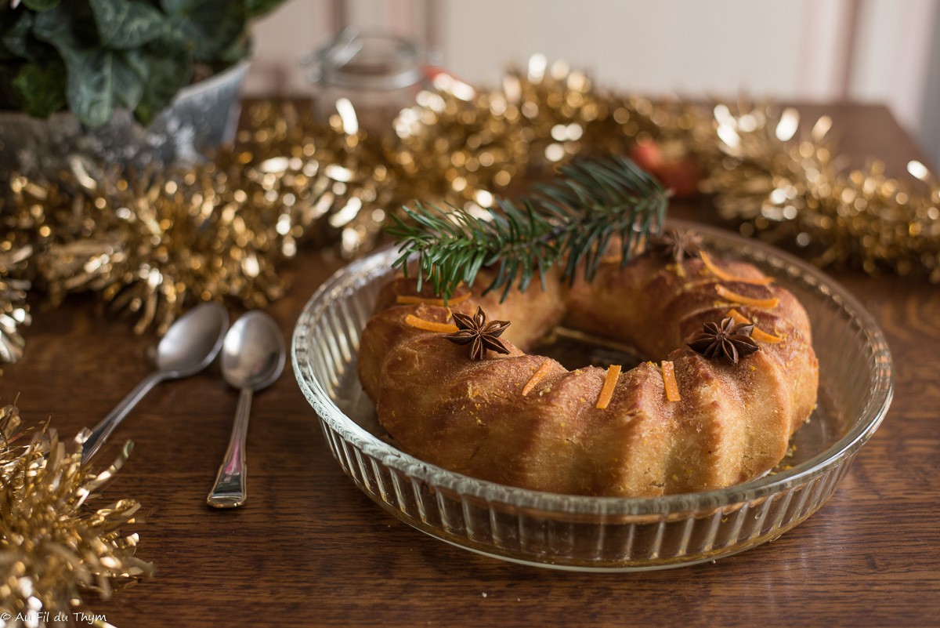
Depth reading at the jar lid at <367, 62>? Approx. 97.6 cm
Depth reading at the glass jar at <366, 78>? Approx. 93.1 cm
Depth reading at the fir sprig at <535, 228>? Approx. 71.8 cm
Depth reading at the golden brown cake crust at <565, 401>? Approx. 62.3 cm
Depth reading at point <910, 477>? Approx. 68.7 cm
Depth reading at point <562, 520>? Approx. 60.1 cm
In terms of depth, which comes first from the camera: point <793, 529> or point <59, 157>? Point <793, 529>
